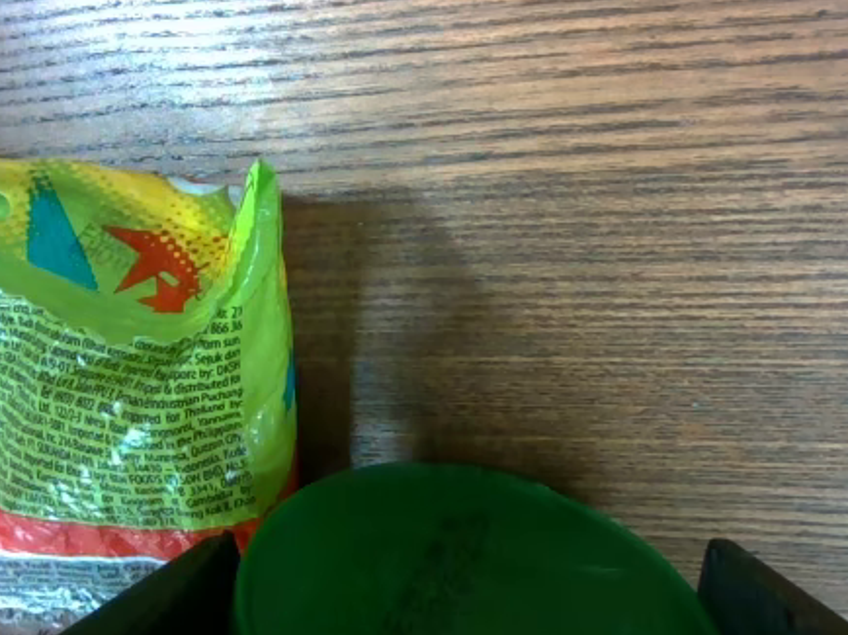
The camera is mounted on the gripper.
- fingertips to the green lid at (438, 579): 0.017 m
